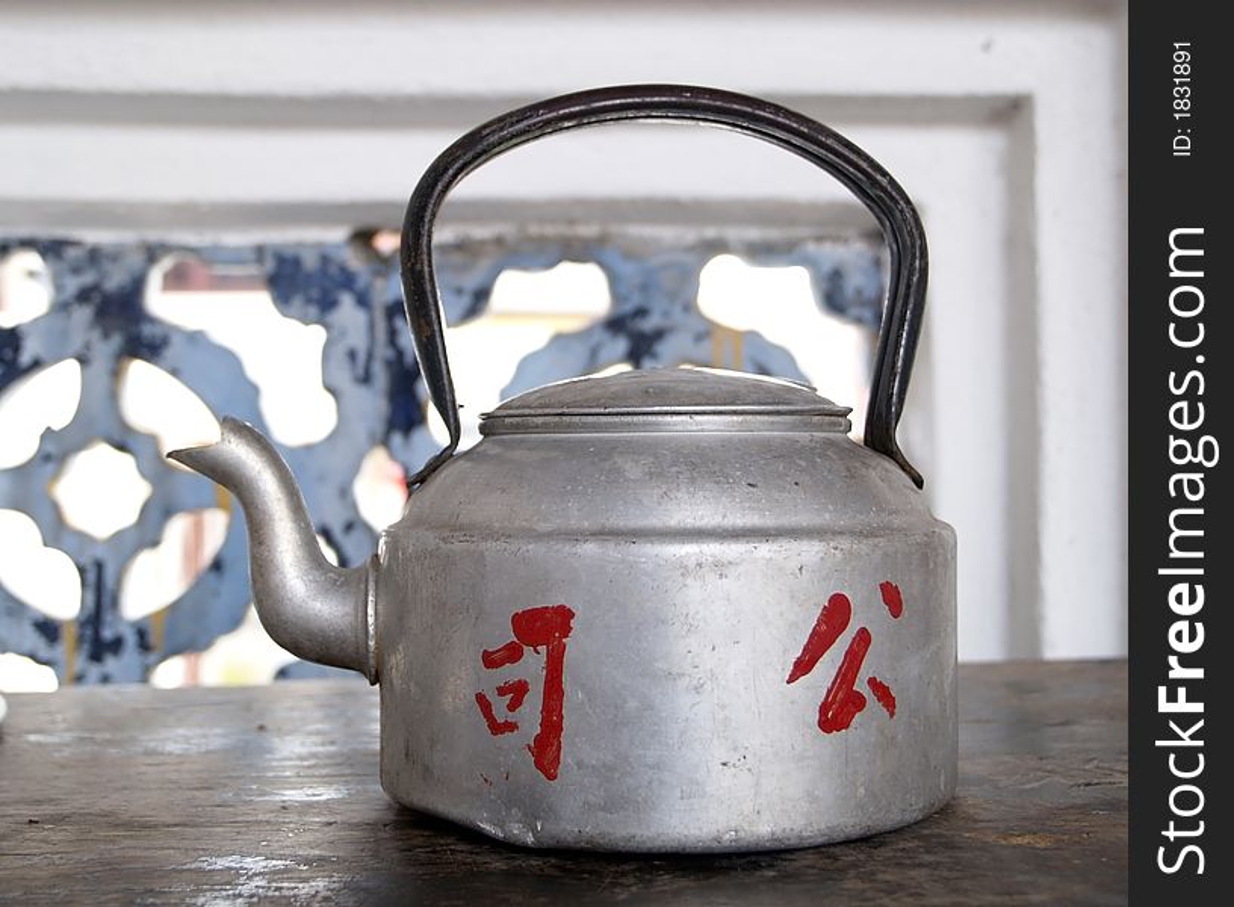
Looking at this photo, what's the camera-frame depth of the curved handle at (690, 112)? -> Approx. 76.1 cm.
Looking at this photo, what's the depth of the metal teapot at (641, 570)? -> Approx. 70.3 cm.
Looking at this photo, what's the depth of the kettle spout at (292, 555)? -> Approx. 79.3 cm.
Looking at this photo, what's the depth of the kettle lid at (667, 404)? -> Approx. 74.4 cm.
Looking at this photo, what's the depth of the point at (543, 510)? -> Approx. 72.3 cm.
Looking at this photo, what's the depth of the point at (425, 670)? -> Approx. 74.4 cm.
